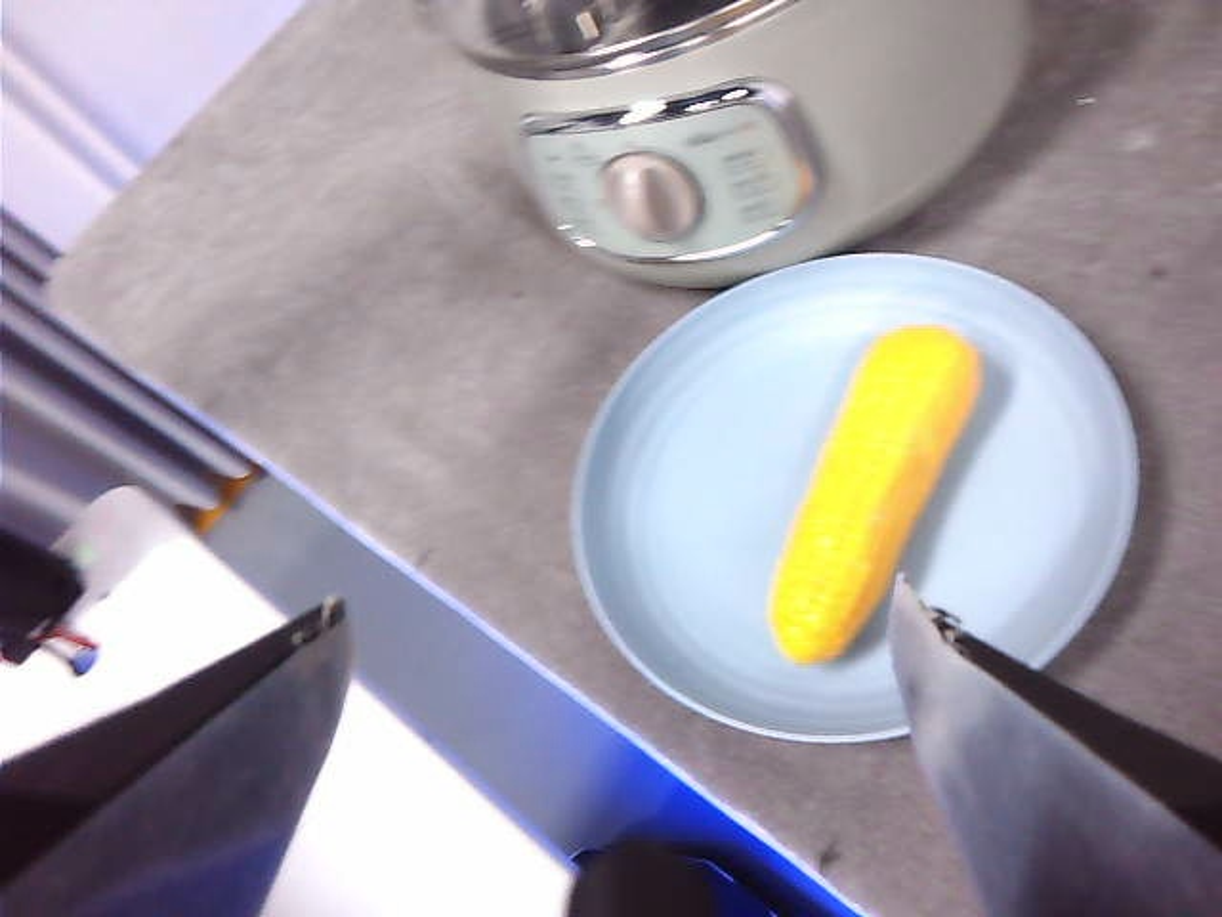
length estimate for the corn at (913, 390): 5.1 inches
the corn at (913, 390) aperture needed: 1.5 inches
more remote of the corn at (913, 390) and the plate at (701, 444): The plate
